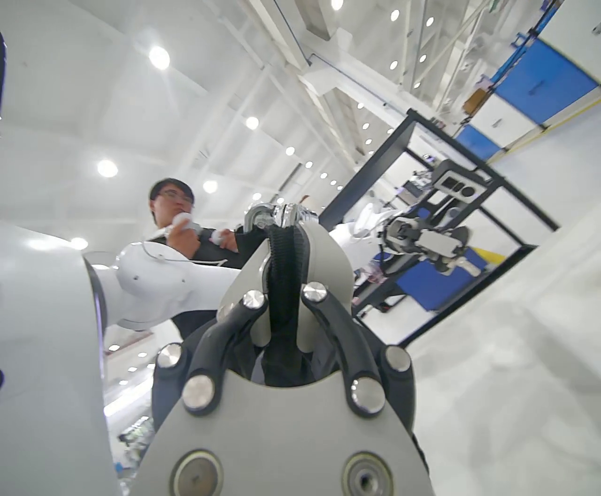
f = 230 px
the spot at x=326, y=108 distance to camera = 4.5 meters.
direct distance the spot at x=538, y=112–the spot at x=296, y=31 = 3.7 meters.
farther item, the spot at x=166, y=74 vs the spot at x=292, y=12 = The spot at x=292, y=12.
